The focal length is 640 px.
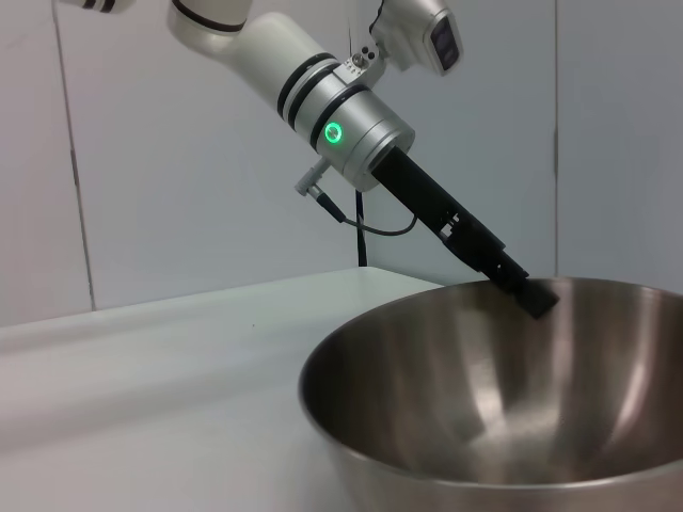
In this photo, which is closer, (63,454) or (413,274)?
(63,454)

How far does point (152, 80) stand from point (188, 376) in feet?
1.482

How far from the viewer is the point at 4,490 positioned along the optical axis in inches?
16.11

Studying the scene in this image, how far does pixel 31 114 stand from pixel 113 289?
0.804 ft

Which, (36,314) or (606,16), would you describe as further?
(36,314)

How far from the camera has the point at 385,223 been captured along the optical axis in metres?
1.019

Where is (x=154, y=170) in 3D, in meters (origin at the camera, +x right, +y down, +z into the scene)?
(-0.266, -0.119, 0.887)

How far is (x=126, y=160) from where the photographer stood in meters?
0.866

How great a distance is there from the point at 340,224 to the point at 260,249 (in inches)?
5.73

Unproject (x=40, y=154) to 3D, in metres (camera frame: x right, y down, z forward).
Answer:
(-0.384, -0.129, 0.813)

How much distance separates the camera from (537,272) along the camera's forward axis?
2.423ft

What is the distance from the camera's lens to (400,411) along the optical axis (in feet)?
1.301

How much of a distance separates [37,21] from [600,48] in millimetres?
642

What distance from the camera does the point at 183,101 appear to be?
892 mm

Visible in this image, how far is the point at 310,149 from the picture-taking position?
1.004 m

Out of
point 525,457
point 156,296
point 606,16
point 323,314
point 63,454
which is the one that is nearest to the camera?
point 525,457

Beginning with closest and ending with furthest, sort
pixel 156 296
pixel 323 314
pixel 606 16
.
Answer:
pixel 606 16, pixel 323 314, pixel 156 296

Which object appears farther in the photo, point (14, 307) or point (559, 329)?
point (14, 307)

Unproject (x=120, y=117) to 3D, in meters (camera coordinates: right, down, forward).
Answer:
(-0.300, -0.183, 0.853)

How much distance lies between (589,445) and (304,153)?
2.346ft

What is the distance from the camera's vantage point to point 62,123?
32.28 inches

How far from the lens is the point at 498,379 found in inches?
16.27

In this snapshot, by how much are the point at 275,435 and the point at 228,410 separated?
2.62 inches
